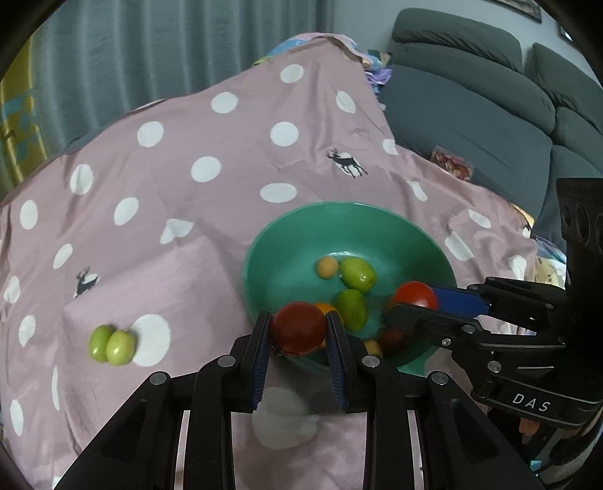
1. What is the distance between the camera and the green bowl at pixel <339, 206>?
0.277 metres.
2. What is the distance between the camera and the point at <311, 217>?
0.275 metres.
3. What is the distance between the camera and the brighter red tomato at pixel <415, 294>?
0.124 metres.
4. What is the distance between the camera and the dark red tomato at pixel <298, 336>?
0.103 metres.
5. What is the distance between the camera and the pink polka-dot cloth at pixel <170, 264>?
0.278 metres.
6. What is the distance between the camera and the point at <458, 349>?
0.087 metres.
